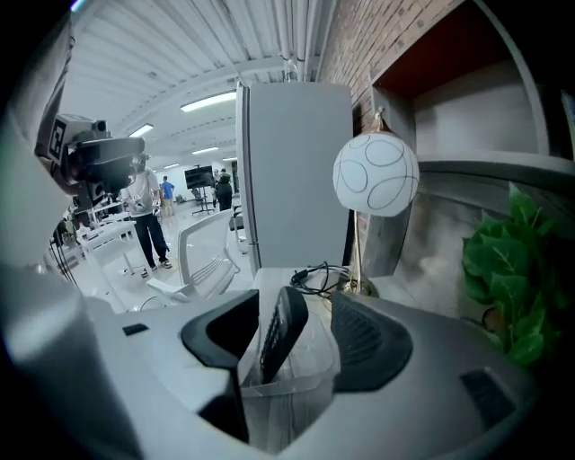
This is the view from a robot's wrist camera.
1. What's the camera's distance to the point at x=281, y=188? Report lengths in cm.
Approximately 64.3 cm
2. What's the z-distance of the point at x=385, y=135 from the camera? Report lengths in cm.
Approximately 13.9 cm
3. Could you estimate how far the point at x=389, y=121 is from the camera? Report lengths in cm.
Approximately 24.3 cm
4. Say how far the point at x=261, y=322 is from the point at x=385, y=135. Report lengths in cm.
Approximately 41.3 cm
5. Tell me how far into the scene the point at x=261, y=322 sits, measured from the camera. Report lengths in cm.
Approximately 26.6 cm
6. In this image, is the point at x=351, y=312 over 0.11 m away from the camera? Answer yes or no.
No
